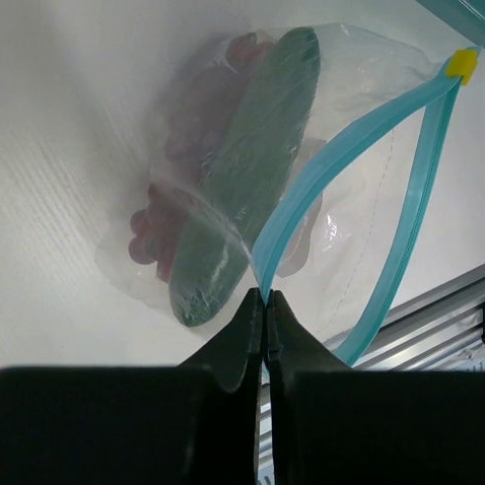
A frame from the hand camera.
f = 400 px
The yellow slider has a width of 12 mm.
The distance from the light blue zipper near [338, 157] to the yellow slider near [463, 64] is 91 mm.
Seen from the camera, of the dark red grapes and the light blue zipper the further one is the dark red grapes.
